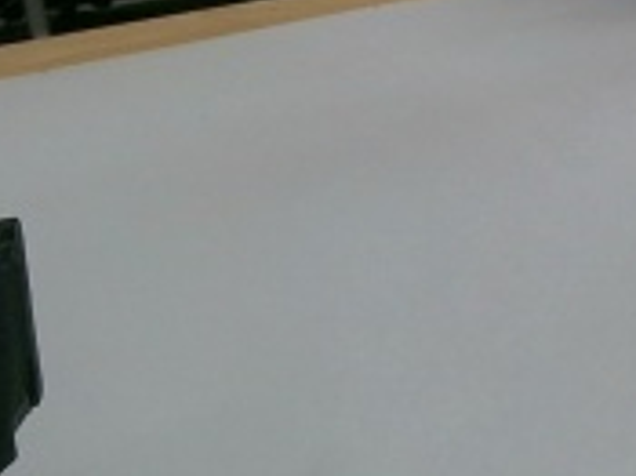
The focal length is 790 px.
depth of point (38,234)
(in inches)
I'd say 11.5 in.
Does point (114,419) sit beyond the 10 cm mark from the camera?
Yes
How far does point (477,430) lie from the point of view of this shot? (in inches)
8.5 in.
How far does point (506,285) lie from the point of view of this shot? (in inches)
Point (506,285) sits about 10.5 in away.
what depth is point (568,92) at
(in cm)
38.6 cm.
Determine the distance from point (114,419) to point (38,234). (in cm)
That's roughly 10.0 cm.
